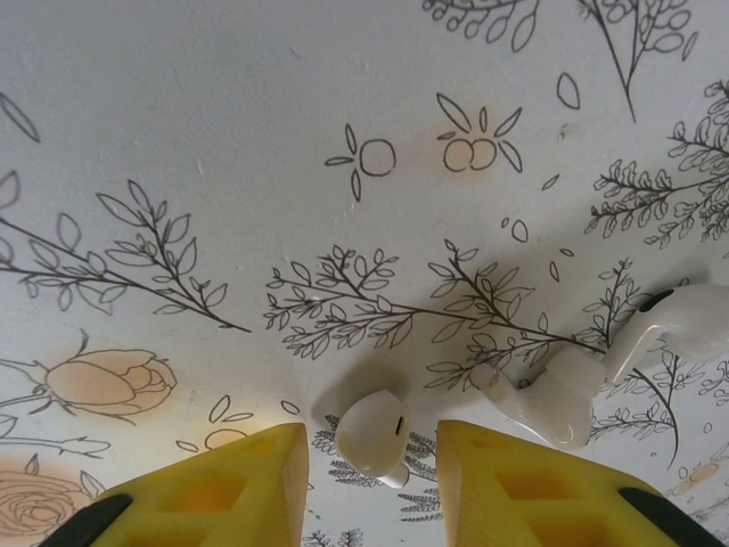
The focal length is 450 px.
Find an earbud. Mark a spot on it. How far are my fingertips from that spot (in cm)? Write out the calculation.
Where the fingertips would meet: at (373, 442), depth ≈ 9.3 cm
Earbud: at (373, 430), depth ≈ 8.7 cm
Ahead = object depth - fingertip depth = 8.7 - 9.3 = -0.6 cm
Right of the fingertips ≈ 0.0 cm
Down from the fingertips ≈ -0.5 cm
Total distance = √(ahead² + right² + down²) = √((-0.6)² + 0.0² + (-0.5)²) = 0.8 cm
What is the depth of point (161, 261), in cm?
6.5
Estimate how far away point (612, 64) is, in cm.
6.6
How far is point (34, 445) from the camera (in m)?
0.078
